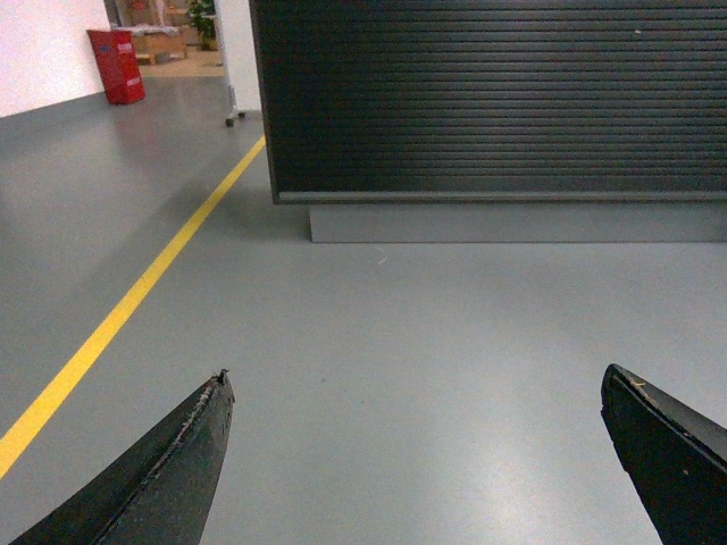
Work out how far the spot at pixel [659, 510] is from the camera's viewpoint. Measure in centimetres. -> roughly 8.3 cm
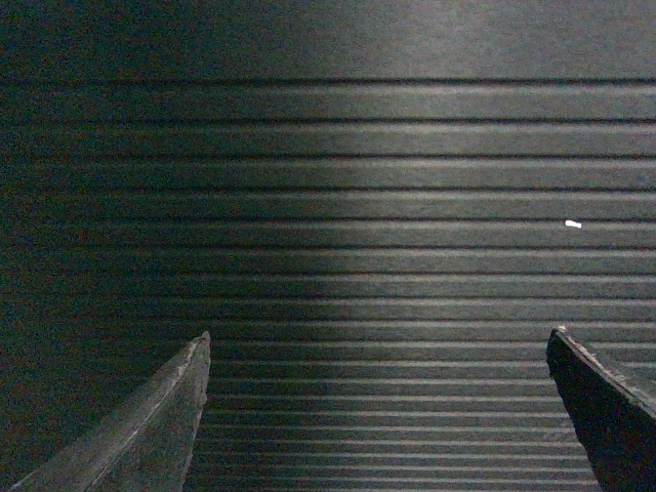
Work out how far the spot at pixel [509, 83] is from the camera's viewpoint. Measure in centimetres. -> roughly 24.0 cm
